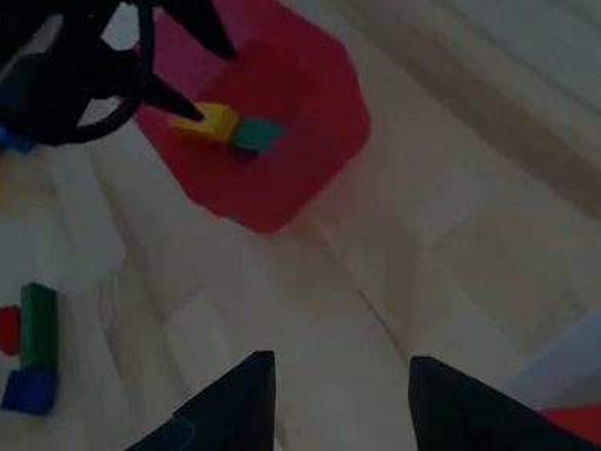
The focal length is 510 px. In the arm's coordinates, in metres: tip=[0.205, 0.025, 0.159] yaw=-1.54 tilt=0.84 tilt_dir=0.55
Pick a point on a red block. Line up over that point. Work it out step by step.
Red block: pixel (7, 313)
Where the gripper would land: (494, 428)
Error right in the image ≈ -0.364 m
Error up in the image ≈ 0.099 m
Image right, in the arm's axes = (cos(yaw), sin(yaw)) = (cos(-1.54), sin(-1.54)) = (0.031, -1.000)
Image up, in the arm's axes = (-sin(yaw), cos(yaw)) = (1.000, 0.031)
Move = error right × image right + error up × image up = -0.364 × (0.031, -1.000) + 0.099 × (1.000, 0.031) = (0.088, 0.367) m
New position = tip + move = (0.205, 0.025) + (0.088, 0.367) = (0.293, 0.392) m
Distance to move = √(0.088² + 0.367²) = 0.377 m
Already lined up (within 0.02 m)? 0.377 ≥ 0.02, so no
